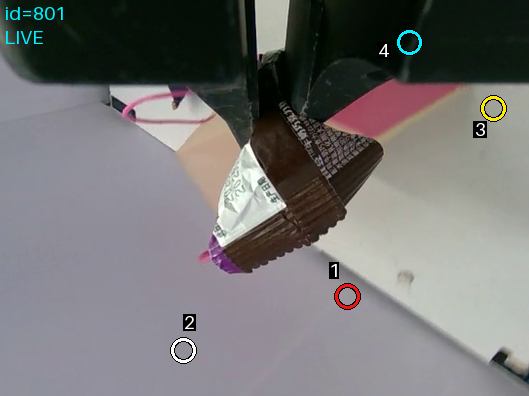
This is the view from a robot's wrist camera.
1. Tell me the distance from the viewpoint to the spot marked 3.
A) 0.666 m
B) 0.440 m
B
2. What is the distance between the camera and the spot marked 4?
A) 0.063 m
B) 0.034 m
B
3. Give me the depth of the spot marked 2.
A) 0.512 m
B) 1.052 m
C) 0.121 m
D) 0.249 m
A
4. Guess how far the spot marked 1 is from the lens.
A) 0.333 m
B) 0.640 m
B
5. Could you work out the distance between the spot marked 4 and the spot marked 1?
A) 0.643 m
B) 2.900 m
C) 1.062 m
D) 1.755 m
A
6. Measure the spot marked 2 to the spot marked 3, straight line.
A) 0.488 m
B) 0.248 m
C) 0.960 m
A
